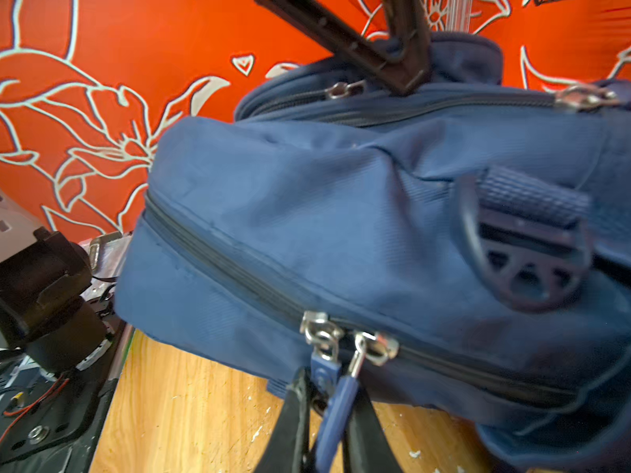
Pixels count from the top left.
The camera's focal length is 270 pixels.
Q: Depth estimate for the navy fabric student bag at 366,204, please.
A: 84 mm.
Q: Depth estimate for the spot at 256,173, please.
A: 96 mm.
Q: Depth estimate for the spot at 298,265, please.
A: 87 mm.
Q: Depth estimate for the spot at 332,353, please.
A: 84 mm.
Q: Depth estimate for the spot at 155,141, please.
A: 538 mm.
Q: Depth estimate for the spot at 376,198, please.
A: 84 mm.
